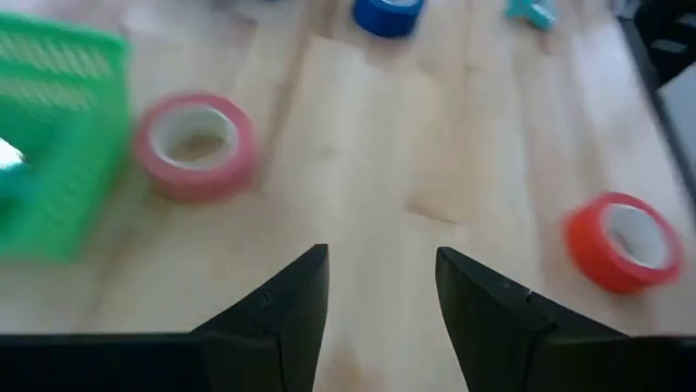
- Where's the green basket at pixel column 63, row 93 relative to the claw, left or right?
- Left.
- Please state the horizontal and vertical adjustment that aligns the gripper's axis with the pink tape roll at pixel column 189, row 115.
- 104 mm left, 31 mm up.
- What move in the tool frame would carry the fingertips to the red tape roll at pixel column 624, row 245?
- 169 mm right, 51 mm down, 108 mm forward.
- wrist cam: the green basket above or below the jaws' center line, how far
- 45 mm up.
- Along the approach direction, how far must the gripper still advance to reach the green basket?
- ~107 mm.
